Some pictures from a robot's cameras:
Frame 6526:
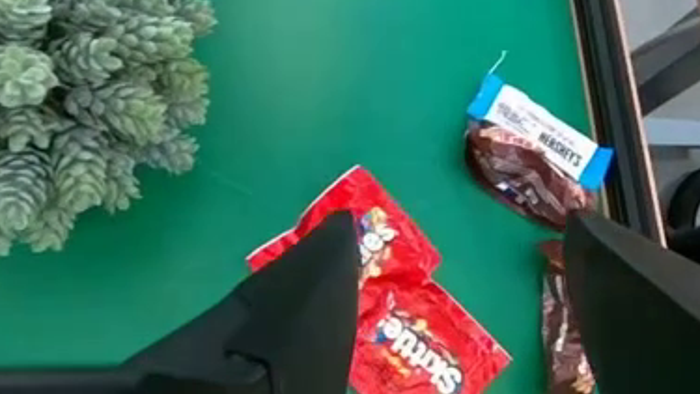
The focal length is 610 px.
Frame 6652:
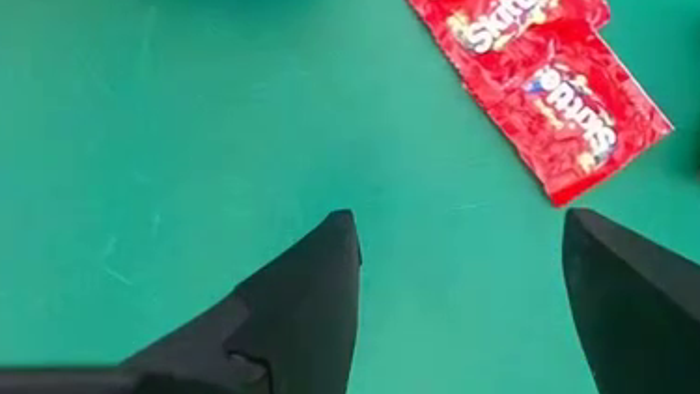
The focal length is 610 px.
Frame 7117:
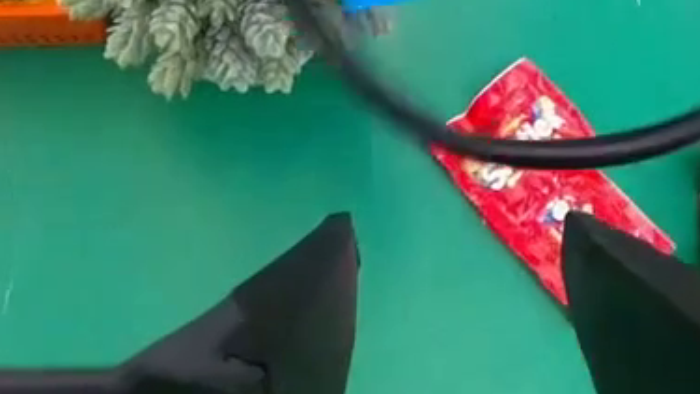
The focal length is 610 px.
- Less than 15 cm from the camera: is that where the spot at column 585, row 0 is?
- No
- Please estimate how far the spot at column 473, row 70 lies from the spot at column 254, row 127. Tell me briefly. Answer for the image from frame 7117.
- They're about 13.0 cm apart.
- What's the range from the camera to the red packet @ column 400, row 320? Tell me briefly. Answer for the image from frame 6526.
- About 32.9 cm.
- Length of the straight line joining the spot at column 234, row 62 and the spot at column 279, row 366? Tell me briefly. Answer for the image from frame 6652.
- They're about 25.7 cm apart.
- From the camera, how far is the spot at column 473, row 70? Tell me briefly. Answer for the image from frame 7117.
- 34.6 cm or so.
